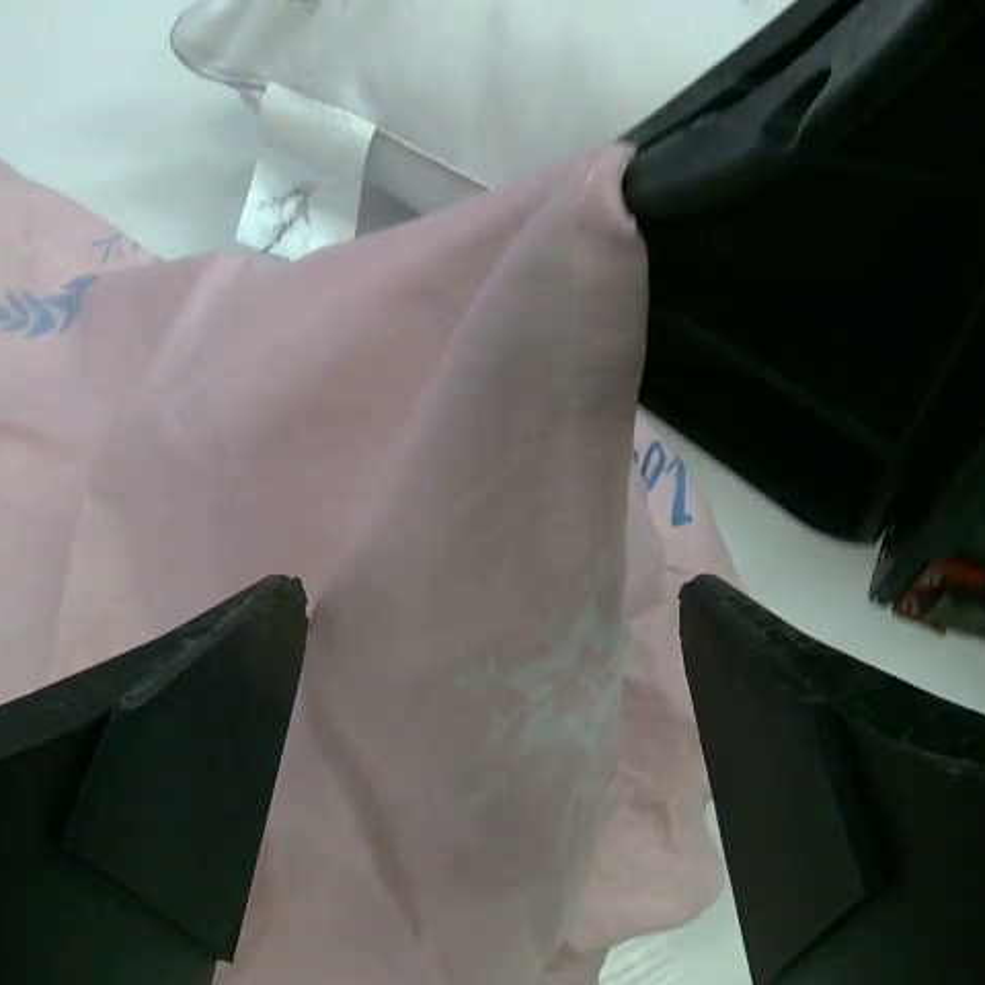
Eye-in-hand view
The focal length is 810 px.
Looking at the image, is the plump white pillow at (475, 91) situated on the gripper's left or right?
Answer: Left
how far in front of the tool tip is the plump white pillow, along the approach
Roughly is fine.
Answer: About 237 mm
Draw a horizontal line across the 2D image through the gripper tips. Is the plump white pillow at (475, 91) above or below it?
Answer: Above
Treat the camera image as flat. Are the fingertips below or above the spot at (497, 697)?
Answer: Above
